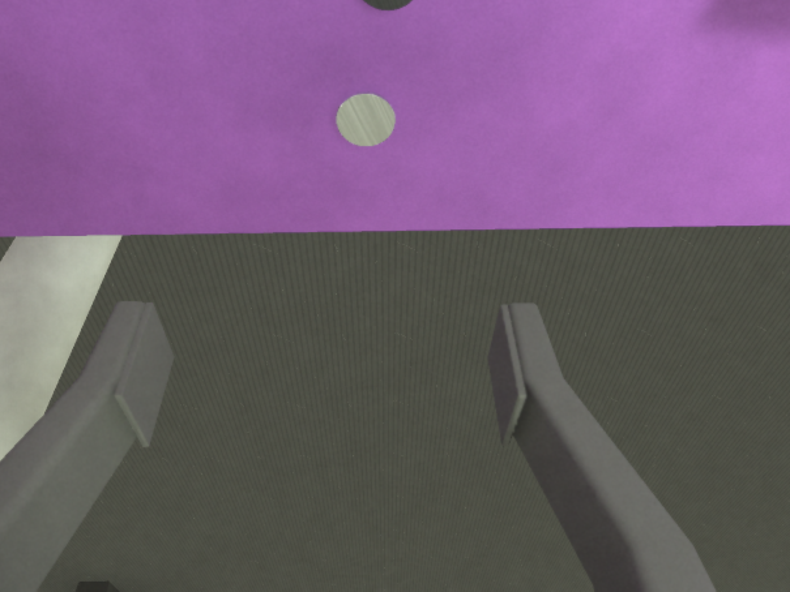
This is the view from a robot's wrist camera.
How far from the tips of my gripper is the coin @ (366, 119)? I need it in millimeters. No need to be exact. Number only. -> 78
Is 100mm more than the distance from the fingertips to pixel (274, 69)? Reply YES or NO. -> YES
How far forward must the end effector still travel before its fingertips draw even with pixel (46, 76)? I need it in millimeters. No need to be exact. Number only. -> 78
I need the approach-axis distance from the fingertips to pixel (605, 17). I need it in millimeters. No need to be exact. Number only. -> 80
